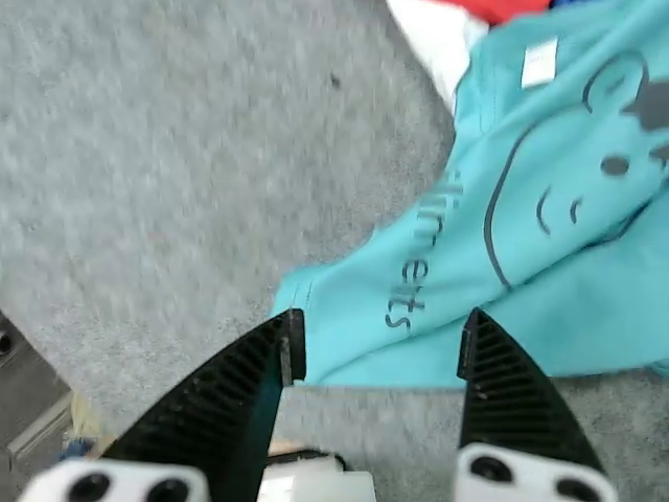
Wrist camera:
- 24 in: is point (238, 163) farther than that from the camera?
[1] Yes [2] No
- [2] No
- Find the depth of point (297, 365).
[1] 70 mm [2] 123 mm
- [2] 123 mm
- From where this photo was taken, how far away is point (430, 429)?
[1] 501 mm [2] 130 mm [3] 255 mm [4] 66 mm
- [3] 255 mm
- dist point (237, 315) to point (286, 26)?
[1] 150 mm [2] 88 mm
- [1] 150 mm
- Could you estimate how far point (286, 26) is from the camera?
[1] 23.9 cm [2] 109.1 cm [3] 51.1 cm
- [1] 23.9 cm
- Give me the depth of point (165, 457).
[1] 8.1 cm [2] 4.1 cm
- [1] 8.1 cm
